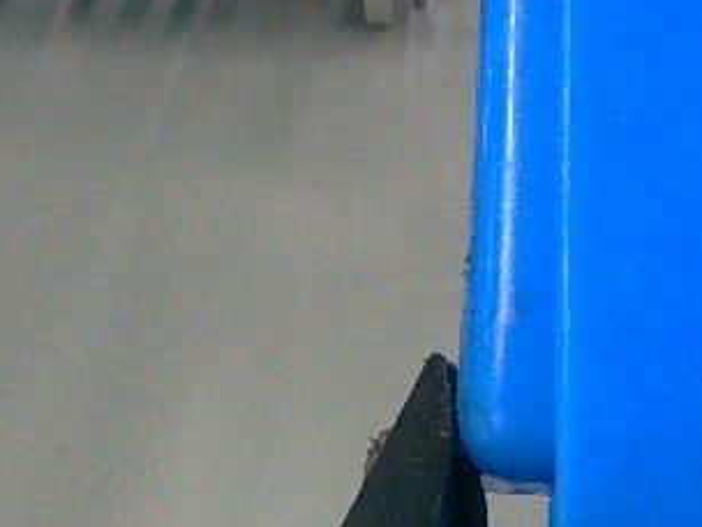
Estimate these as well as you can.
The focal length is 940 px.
Point 569,447 appears at a camera distance of 6.6 cm.
In this image, the depth of point 592,88 is roughly 7.1 cm.
From the viewpoint of this photo, point 590,327 is 6.8 cm away.
The distance from the camera to point 571,121 comes out to 7.1 cm.
